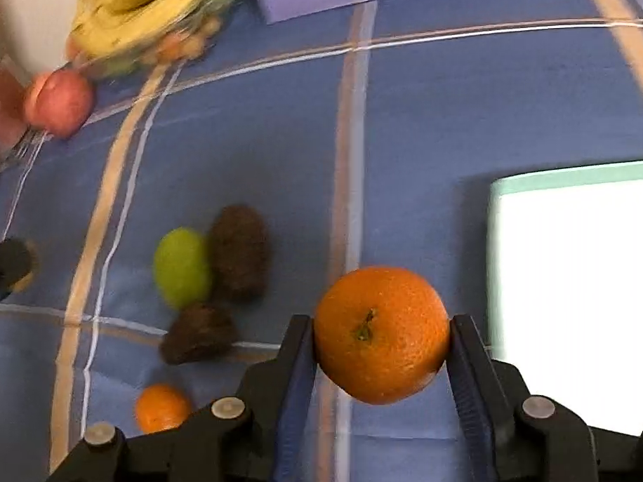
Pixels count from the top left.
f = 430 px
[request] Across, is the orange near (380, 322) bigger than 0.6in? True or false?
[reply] True.
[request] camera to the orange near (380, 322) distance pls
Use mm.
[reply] 103
